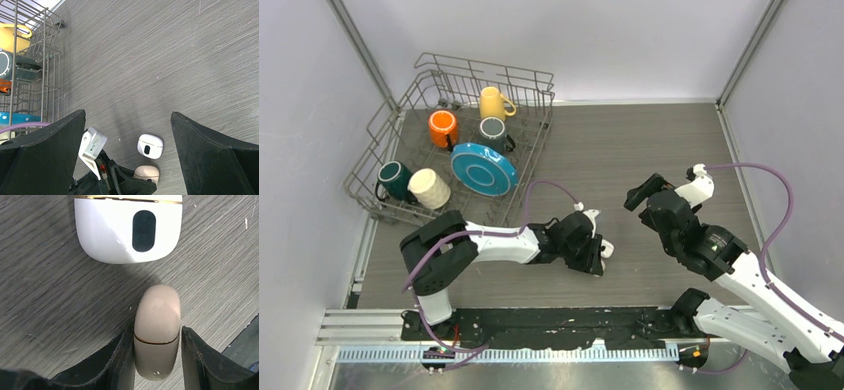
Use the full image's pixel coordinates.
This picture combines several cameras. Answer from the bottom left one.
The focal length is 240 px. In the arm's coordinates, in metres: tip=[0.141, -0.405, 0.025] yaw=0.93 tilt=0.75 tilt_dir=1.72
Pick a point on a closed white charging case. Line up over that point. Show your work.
Closed white charging case: at (128, 212)
Going straight down, the gripper lands at: (148, 322)
Error right in the picture ≈ -0.024 m
Error up in the picture ≈ 0.071 m
Picture right, in the arm's axes = (cos(yaw), sin(yaw)) = (cos(0.93), sin(0.93)) = (0.598, 0.802)
Picture up, in the arm's axes = (-sin(yaw), cos(yaw)) = (-0.802, 0.598)
Move = error right · picture right + error up · picture up = -0.024 · (0.598, 0.802) + 0.071 · (-0.802, 0.598) = (-0.071, 0.023) m
Target = tip + move = (0.141, -0.405) + (-0.071, 0.023) = (0.070, -0.382) m
Distance to move = √((-0.071)² + 0.023²) = 0.075 m
Lined up already (within 0.02 m)? 0.075 ≥ 0.02, so no
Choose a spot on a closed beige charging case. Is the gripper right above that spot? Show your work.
Closed beige charging case: at (156, 336)
Going straight down, the gripper lands at: (148, 322)
Error right in the picture ≈ -0.019 m (measured parallel to the ground, though from here the point appears right of the landing spot)
Error up in the picture ≈ 0.016 m (measured parallel to the ground, though from here the point appears below the landing spot)
Picture right, in the arm's axes = (cos(yaw), sin(yaw)) = (cos(0.93), sin(0.93)) = (0.598, 0.802)
Picture up, in the arm's axes = (-sin(yaw), cos(yaw)) = (-0.802, 0.598)
Move = error right · picture right + error up · picture up = -0.019 · (0.598, 0.802) + 0.016 · (-0.802, 0.598) = (-0.024, -0.006) m
Target = tip + move = (0.141, -0.405) + (-0.024, -0.006) = (0.117, -0.411) m
Distance to move = √((-0.024)² + (-0.006)²) = 0.025 m
Lined up (within 0.02 m)? 0.025 ≥ 0.02, so no
